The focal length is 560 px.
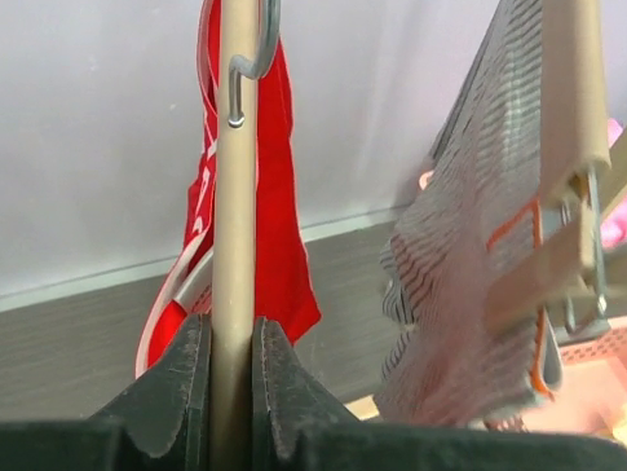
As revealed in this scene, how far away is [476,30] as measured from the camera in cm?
63.0

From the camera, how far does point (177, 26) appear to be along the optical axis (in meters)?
0.483

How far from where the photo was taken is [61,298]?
65.2cm

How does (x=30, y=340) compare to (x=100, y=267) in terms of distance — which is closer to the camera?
(x=30, y=340)

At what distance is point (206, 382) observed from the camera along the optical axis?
104 millimetres

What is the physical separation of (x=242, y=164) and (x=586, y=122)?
0.138 meters

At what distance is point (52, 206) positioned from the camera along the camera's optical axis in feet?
1.886

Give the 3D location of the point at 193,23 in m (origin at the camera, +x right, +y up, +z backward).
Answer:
(-0.106, 0.185, -0.488)

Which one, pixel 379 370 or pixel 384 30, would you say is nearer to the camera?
pixel 384 30

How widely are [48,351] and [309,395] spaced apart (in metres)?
0.610

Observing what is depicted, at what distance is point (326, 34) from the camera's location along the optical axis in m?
0.556

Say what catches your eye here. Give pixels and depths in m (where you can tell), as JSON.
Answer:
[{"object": "metal hook", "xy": [235, 97], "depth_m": 0.145}, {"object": "metal spring", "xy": [596, 243]}]

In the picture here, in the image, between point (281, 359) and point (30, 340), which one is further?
point (30, 340)

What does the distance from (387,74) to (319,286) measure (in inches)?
10.38

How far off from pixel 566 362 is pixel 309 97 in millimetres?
427

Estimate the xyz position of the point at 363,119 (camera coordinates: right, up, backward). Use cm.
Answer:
(5.5, 13.2, -66.5)

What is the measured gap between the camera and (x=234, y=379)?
0.389 ft

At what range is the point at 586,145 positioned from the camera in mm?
211
